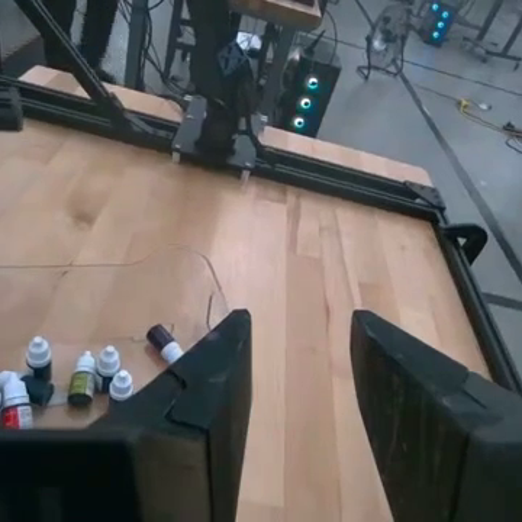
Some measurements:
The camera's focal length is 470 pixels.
How far is the bottle at (80,398) from the tool's pointing line, up or down, in the wrist camera image? Tell me briefly.
Answer: 0.177 m down in the wrist view.
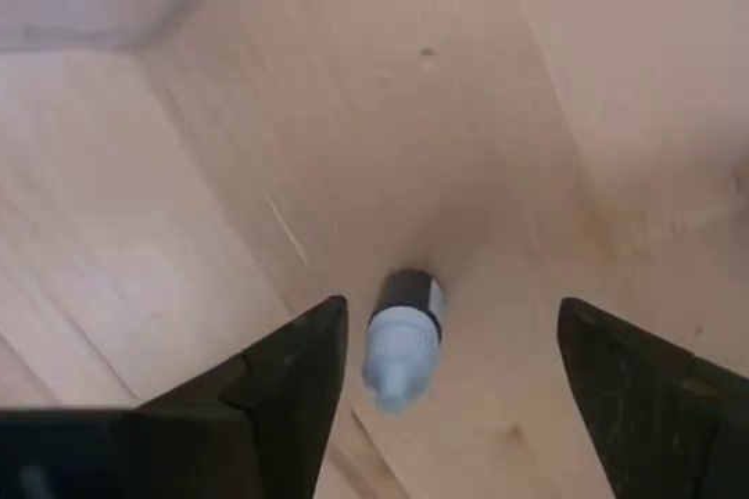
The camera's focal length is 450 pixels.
How far is the small white-capped bottle at (407,318) from the tool's pointing line, up or down, in the wrist camera image? Tell me briefly.
Answer: 0.006 m up in the wrist view.
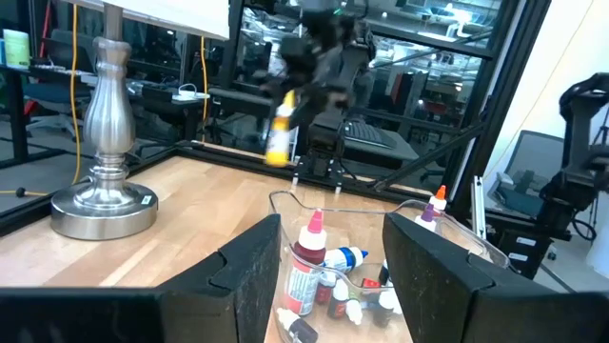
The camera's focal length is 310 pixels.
How far is the red bottle at (309,247) from the tool's pointing line, up or down, in the wrist camera image? Tell me briefly.
Answer: 0.115 m down in the wrist view.
